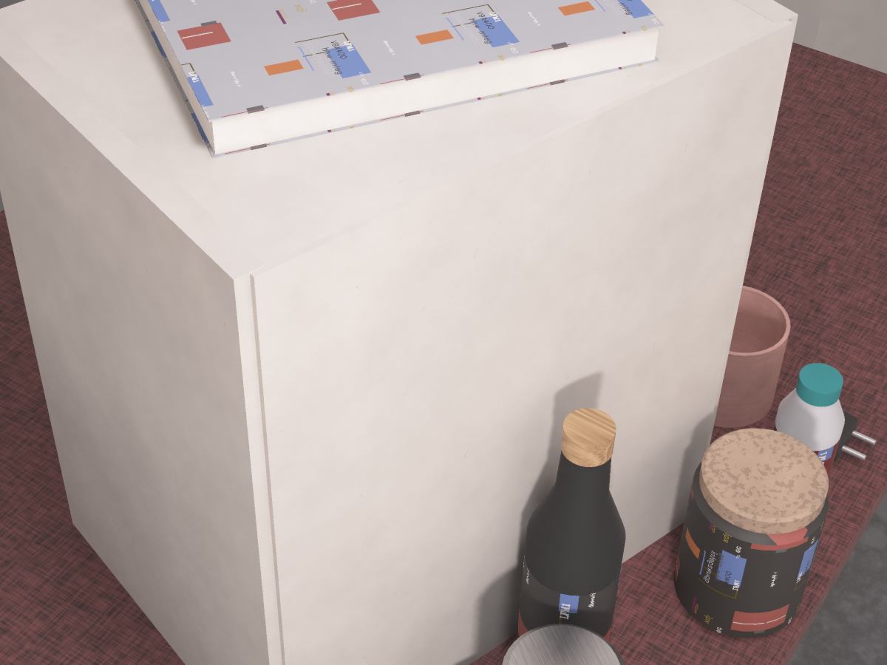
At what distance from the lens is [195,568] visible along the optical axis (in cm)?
91.5

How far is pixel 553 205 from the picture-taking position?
798 mm

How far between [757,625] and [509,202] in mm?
412

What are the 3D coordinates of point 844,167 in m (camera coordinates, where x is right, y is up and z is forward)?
(0.375, 0.154, 1.447)

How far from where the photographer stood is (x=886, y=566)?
2122 mm

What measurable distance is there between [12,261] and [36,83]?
22.16 inches

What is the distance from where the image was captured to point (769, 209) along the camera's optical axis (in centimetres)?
139.8

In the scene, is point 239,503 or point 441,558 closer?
point 239,503

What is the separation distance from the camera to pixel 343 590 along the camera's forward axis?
2.879ft

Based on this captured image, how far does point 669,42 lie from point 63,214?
13.31 inches

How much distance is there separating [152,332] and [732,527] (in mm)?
402

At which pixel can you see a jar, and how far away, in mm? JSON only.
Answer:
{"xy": [751, 532], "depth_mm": 981}

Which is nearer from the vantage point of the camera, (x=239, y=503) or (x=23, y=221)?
(x=239, y=503)

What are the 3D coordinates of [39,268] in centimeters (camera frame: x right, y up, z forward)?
(-23.7, 3.8, 91.0)

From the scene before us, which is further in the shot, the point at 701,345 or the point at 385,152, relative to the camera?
the point at 701,345

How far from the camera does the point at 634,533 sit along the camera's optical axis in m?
1.083

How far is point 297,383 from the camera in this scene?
29.32 inches

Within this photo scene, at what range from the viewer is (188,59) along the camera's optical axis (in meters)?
0.767
